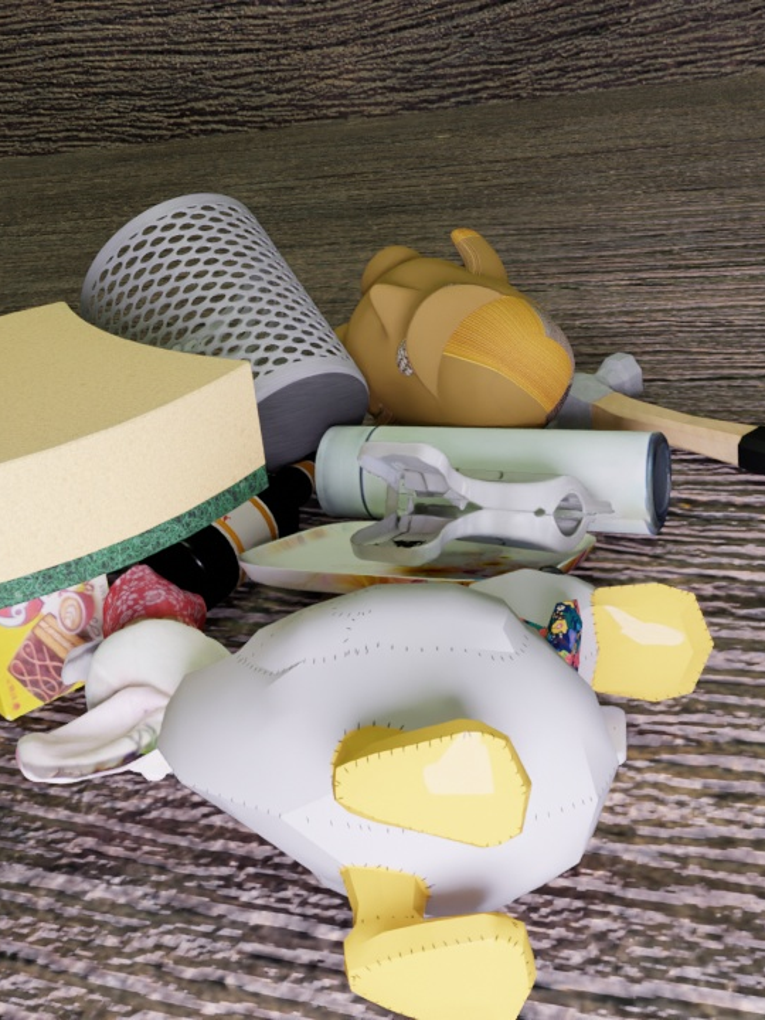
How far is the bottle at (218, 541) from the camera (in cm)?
87.9
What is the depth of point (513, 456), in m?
0.835
